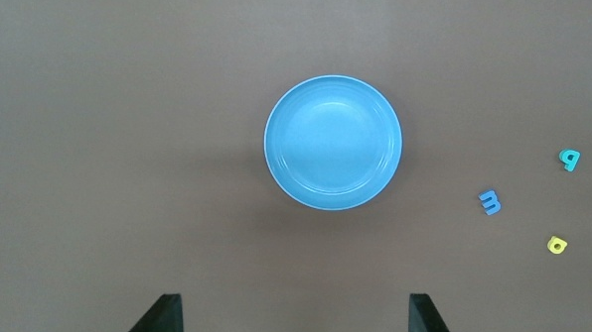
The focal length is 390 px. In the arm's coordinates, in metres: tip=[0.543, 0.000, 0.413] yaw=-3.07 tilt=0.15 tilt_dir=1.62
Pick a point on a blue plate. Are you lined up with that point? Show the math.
Blue plate: pixel (332, 130)
Spot straight below the gripper: (314, 132)
Error right in the image ~ 0.025 m
Error up in the image ~ 0.003 m
Image right, in the arm's axes = (cos(yaw), sin(yaw)) = (cos(-3.07), sin(-3.07)) = (-0.997, -0.072)
Image up, in the arm's axes = (-sin(yaw), cos(yaw)) = (0.072, -0.997)
Move = error right * image right + error up * image up = 0.025 * (-0.997, -0.072) + 0.003 * (0.072, -0.997) = (-0.025, -0.005) m
New position = tip + move = (0.543, 0.000) + (-0.025, -0.005) = (0.518, -0.005) m
Distance to move = sqrt((-0.025)**2 + (-0.005)**2) = 0.025 m
Lined up (within 0.02 m)? 0.025 >= 0.02, so no
